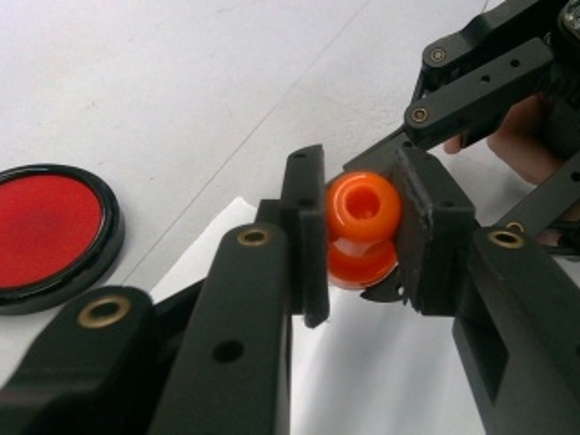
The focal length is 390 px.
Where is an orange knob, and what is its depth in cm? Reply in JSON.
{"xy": [361, 196], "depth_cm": 10.2}
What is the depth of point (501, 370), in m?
0.071
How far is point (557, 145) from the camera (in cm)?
17.1
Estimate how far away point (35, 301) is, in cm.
14.9
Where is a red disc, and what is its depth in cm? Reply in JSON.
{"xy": [26, 229], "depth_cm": 16.3}
